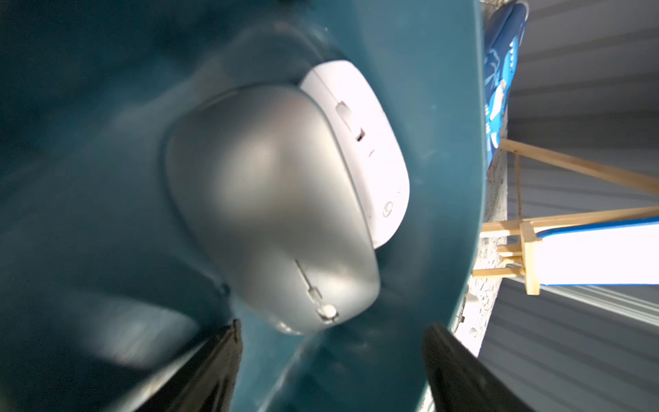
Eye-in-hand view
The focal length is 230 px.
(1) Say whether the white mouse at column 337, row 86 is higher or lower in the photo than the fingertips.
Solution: The white mouse at column 337, row 86 is higher in the photo.
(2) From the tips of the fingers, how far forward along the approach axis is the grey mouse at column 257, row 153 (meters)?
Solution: The approach depth from the fingertips to the grey mouse at column 257, row 153 is about 0.005 meters.
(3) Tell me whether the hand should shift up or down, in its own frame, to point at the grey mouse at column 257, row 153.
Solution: For pointing at the grey mouse at column 257, row 153, the required vertical shift in the gripper frame is up.
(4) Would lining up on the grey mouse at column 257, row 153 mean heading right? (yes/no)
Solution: no
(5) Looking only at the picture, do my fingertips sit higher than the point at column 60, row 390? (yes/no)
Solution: Yes.
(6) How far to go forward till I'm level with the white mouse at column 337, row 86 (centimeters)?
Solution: The approach-axis offset between the TCP and the white mouse at column 337, row 86 is 4.8 centimeters.
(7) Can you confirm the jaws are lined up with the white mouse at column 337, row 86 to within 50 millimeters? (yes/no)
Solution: no
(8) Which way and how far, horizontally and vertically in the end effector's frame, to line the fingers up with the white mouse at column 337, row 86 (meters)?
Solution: Aligning the claw with the white mouse at column 337, row 86 in the gripper frame takes 0.004 meters right and 0.086 meters up.
